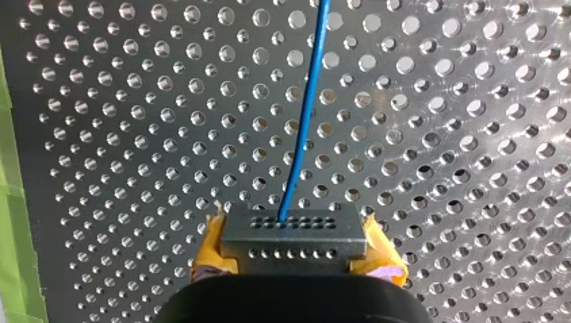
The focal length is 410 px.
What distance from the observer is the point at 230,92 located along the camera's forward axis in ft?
0.81

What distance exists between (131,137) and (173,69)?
0.06 m

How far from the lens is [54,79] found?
266mm

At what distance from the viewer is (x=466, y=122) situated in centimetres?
22.6

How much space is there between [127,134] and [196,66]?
69mm

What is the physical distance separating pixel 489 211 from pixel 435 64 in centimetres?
9.5

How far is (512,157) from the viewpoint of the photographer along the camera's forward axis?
0.23 metres

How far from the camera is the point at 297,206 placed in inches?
10.41

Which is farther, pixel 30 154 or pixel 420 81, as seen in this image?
pixel 30 154

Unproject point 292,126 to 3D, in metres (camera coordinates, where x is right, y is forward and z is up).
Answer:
(0.005, 0.247, 0.021)

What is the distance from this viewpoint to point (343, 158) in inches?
9.72

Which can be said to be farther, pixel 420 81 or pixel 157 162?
pixel 157 162

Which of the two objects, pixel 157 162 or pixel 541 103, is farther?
pixel 157 162

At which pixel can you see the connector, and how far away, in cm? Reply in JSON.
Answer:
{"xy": [292, 229], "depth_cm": 12.3}

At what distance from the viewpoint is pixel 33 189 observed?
0.990ft

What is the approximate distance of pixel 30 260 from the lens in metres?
0.33

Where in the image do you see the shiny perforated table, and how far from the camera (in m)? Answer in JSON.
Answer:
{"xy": [472, 135], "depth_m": 0.228}

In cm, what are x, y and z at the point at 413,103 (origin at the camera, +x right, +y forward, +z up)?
(7.1, 22.8, 3.2)

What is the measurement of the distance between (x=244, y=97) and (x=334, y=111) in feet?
0.18
